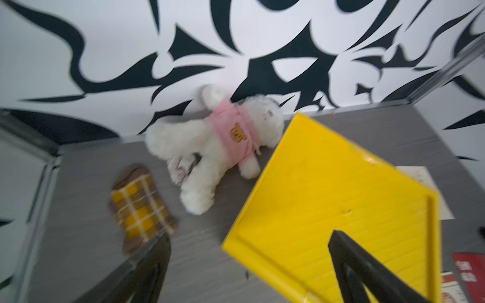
Q: Could you tell me how far to the left or right the yellow box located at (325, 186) is from the fingers?
A. right: 91 mm B. left: 91 mm
A: A. right: 91 mm
Q: the depth at the yellow box?
A. 821 mm B. 95 mm C. 400 mm D. 195 mm
A: D. 195 mm
